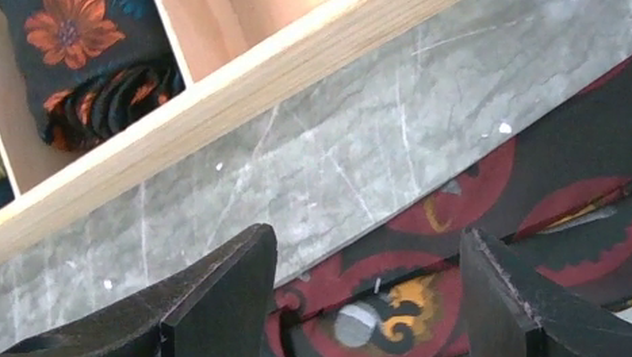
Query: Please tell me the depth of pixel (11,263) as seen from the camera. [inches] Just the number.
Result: 14.4
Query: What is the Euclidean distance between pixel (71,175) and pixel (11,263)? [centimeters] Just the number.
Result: 14.0
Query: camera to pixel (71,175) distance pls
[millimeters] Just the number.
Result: 257
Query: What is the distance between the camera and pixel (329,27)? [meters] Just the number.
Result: 0.197
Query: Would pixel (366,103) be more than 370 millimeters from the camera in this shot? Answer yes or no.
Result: No
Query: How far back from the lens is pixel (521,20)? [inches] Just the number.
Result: 8.1
